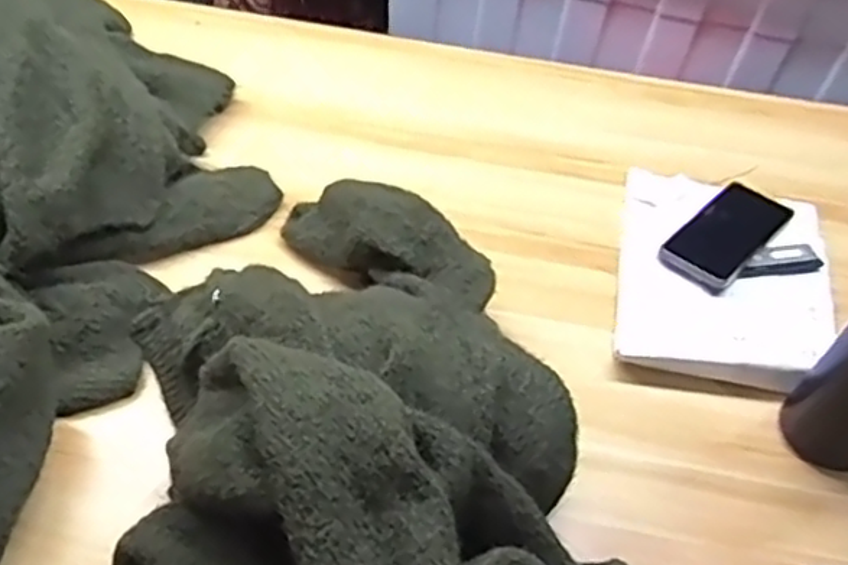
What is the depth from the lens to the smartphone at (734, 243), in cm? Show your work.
Edge pixels: (762, 194), (685, 277)
Actual size across the view ≈ 12.1 cm
Size in the image = sqrt((762 - 685)^2 + (277 - 194)^2) = 113 px
Focal length ≈ 820 px
Depth = focal length * actual size / size in the image = 820 * 12.1 / 113 = 87.8 cm
